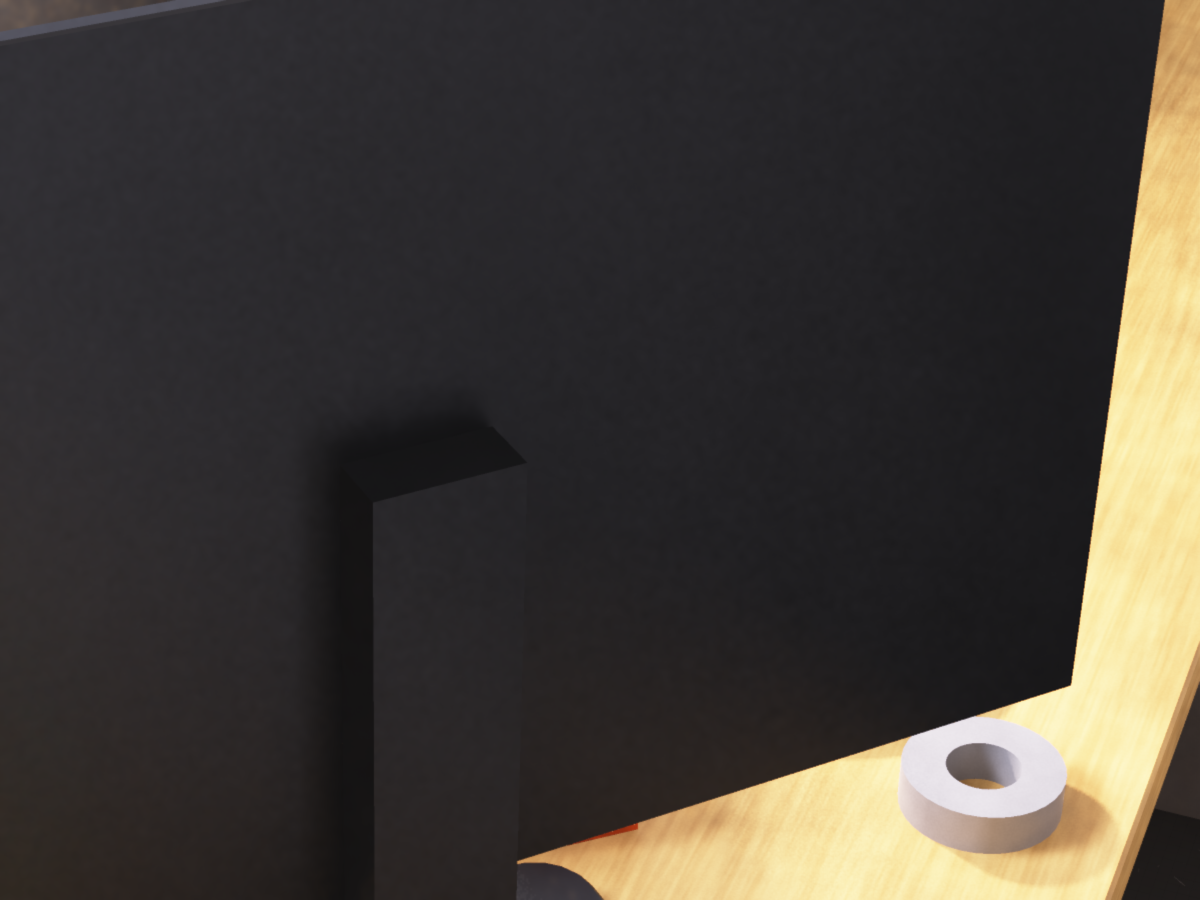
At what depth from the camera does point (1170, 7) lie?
2.054 meters

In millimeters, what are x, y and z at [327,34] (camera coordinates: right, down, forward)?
(-81, -123, 950)

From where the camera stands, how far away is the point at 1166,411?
1623 millimetres

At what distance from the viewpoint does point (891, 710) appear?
1218 mm

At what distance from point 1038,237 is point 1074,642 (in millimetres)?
192

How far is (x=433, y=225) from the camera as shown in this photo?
3.291ft

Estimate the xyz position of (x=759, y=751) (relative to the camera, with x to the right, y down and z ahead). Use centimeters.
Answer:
(5.9, 11.2, 119.3)

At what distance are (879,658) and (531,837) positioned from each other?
15.0cm

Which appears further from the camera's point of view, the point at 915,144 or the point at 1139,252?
the point at 1139,252

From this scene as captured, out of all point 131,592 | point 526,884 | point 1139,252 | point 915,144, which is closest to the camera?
point 131,592

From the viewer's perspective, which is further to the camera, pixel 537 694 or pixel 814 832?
pixel 814 832

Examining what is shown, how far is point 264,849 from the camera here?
3.595ft

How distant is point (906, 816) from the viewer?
1.333 m

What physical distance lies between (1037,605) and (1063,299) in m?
0.136

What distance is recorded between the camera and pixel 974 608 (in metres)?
1.213

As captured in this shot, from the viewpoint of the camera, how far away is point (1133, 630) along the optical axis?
1.457 m

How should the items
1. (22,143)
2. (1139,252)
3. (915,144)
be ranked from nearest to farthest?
(22,143) < (915,144) < (1139,252)

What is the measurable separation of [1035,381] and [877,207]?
0.117 m

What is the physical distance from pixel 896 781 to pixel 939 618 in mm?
168

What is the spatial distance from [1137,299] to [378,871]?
0.764 m

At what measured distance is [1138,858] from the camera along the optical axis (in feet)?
7.787

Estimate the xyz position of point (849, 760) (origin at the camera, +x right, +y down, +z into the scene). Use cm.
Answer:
(10.6, 13.2, 136.7)

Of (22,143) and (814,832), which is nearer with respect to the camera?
(22,143)
